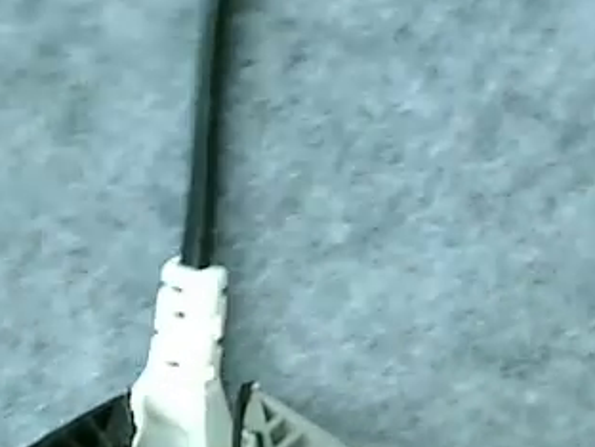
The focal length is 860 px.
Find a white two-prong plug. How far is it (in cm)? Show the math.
Location: (185, 434)
Edge pixels: (135, 429), (232, 438)
Span in pixels = √((232 − 135)² + (438 − 429)²) = 97 px
Physical span ≈ 1.4 cm
Depth = focal length × physical span / span in pixels = 860 × 1.4 / 97 = 12.4 cm
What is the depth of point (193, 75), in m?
0.11
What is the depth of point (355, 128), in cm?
11.4
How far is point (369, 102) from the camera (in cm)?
11.2
